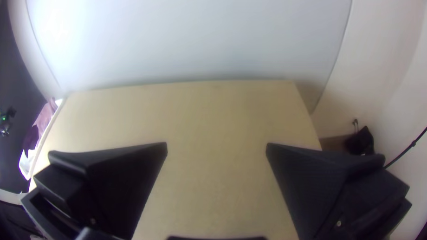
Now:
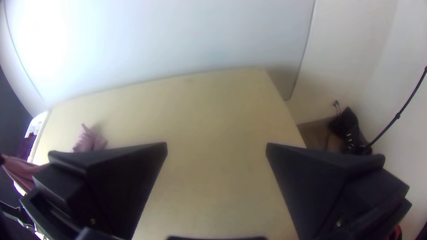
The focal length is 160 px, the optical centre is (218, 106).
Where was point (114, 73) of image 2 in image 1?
[135, 69]
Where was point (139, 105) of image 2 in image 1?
[159, 107]
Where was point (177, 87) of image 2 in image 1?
[201, 92]
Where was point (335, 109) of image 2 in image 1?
[354, 127]
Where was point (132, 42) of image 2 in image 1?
[157, 39]
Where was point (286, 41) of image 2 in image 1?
[316, 55]
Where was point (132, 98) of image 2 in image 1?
[153, 98]
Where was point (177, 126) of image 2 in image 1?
[200, 135]
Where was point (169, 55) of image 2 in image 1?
[196, 56]
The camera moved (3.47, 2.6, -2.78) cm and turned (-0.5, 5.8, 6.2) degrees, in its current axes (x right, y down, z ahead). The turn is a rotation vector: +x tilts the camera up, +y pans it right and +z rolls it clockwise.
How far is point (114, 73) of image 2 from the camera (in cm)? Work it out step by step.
Same point in image 1: (135, 69)
Lens distortion: too large to triangulate
Depth by eye ~ 66.4 cm
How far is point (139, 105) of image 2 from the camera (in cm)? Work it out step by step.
Same point in image 1: (159, 107)
Lens distortion: too large to triangulate
Depth by eye ~ 53.1 cm
